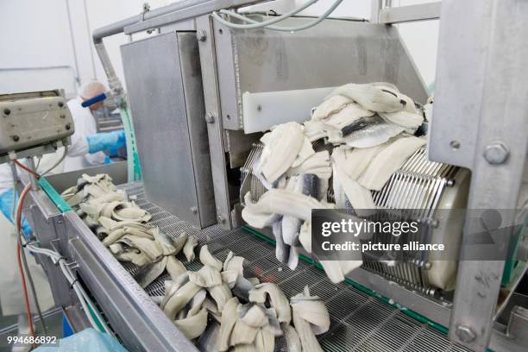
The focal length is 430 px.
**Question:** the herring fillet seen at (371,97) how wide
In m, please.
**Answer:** 0.056 metres

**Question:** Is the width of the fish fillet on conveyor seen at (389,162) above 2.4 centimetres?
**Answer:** Yes

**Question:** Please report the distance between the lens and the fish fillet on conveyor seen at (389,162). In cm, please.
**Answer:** 90.6 centimetres

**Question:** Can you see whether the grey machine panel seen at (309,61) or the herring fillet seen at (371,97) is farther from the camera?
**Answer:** The grey machine panel

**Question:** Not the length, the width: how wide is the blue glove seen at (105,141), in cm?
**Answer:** 10.1 centimetres

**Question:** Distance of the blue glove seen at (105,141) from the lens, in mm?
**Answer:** 2701 millimetres

